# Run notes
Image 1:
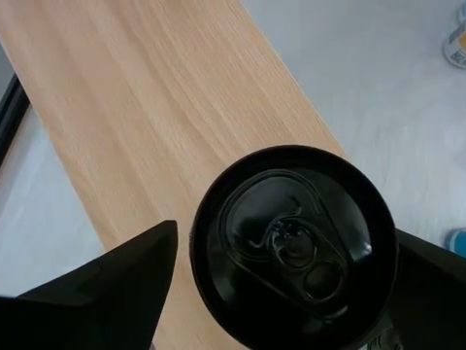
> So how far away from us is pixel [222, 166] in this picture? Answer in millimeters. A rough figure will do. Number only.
245
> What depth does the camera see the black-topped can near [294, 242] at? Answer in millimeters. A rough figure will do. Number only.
88
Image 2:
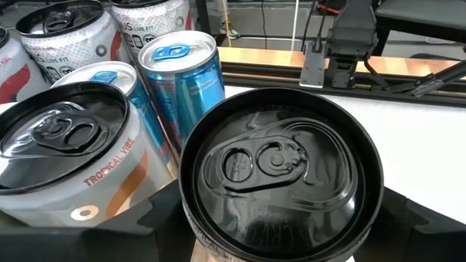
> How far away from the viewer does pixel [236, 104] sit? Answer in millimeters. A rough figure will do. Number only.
93
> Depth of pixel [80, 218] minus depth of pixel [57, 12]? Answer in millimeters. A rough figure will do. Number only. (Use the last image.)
-86
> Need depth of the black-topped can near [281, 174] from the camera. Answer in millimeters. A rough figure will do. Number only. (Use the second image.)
78
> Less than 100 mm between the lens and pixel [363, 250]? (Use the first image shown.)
Yes.
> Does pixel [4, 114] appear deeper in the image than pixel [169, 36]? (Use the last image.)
No.
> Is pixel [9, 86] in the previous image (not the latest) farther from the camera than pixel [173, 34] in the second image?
Yes.
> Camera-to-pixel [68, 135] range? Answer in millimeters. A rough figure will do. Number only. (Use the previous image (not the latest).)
247
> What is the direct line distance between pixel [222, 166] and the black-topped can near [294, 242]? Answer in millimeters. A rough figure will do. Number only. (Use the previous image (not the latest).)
161
